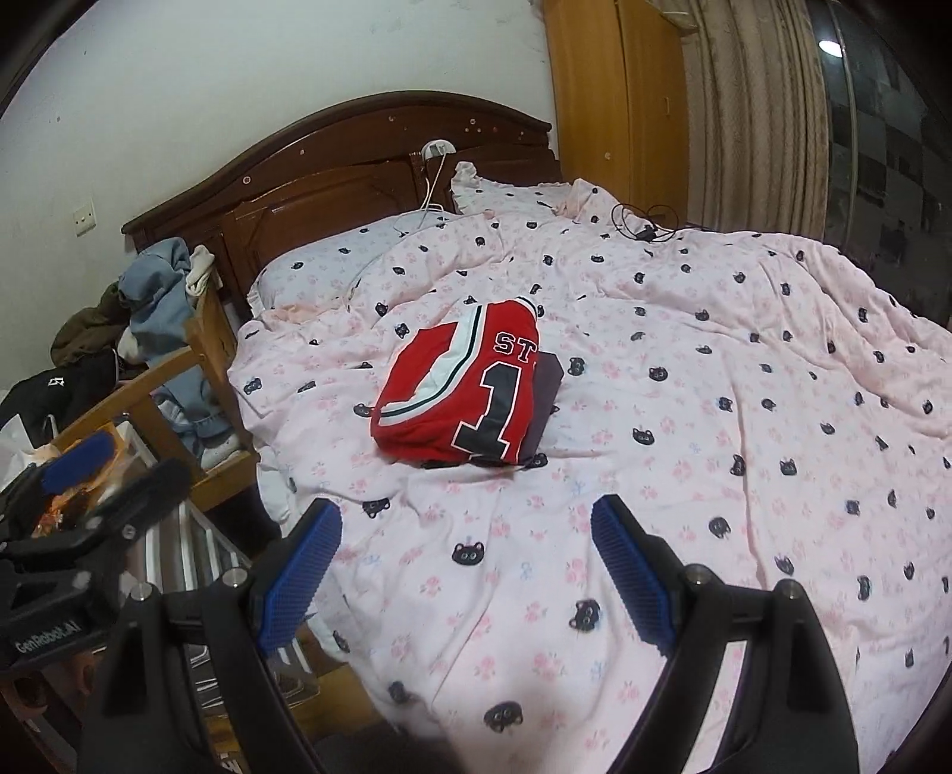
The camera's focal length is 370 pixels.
<question>Distance from the bed sheet at pixel (758, 350) to the red garment at pixel (454, 399)?
a: 41.7cm
b: 28.5cm
c: 19.4cm
d: 61.2cm</question>
<answer>d</answer>
<question>Is the red garment at pixel (454, 399)'s width bigger than 12cm?
a: No
b: Yes</question>
<answer>b</answer>
<question>Estimate depth: the red garment at pixel (454, 399).
a: 39.7cm
b: 67.8cm
c: 23.3cm</question>
<answer>a</answer>
